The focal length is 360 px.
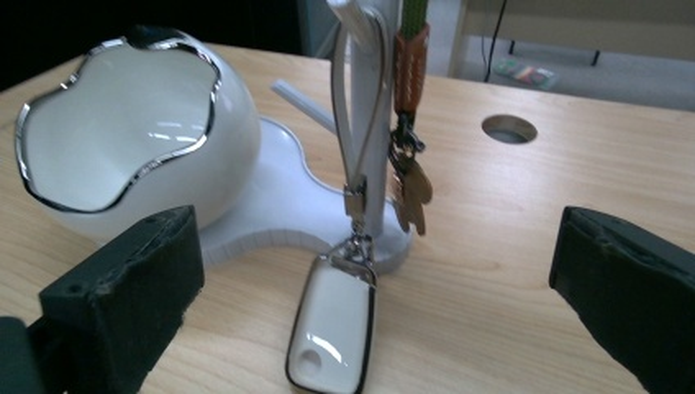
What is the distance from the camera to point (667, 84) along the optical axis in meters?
1.649

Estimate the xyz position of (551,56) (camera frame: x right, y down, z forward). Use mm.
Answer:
(1090, -745, 1883)

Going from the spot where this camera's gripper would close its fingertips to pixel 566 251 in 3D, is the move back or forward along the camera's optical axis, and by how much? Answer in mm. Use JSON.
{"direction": "back", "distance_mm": 33}

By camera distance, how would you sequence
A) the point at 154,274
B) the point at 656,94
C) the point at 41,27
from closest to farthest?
1. the point at 154,274
2. the point at 41,27
3. the point at 656,94

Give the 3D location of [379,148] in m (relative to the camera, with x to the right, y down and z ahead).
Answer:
(0.017, -0.024, 0.181)

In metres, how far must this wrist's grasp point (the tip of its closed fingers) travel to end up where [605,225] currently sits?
0.060

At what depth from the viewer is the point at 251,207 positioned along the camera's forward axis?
9.79 inches

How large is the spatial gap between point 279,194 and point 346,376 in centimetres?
13.3

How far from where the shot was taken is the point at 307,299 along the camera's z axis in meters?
0.185

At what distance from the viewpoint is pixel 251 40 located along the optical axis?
56.85 inches

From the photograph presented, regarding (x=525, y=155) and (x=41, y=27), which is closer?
(x=525, y=155)

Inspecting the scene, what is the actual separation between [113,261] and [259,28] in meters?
1.531

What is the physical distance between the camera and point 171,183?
17.3 cm

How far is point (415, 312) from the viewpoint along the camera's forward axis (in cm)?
20.4

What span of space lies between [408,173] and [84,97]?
21.6cm

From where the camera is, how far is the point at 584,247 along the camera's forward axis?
0.074 meters

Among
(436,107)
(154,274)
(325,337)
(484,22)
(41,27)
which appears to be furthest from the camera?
(484,22)

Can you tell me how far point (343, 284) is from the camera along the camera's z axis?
0.185m

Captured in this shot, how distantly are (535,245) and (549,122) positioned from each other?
0.160 metres

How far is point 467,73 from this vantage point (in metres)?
1.693

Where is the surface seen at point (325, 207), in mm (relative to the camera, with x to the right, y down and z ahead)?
(-15, 8, 248)

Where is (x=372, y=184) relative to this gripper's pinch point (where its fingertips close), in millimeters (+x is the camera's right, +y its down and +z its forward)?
(6, -13, 84)

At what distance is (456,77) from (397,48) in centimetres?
158.9

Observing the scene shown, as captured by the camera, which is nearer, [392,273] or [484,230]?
[392,273]

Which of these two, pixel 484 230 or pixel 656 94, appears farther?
pixel 656 94

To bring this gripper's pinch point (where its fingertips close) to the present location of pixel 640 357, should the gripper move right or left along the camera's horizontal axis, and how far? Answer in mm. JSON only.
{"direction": "right", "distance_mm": 44}
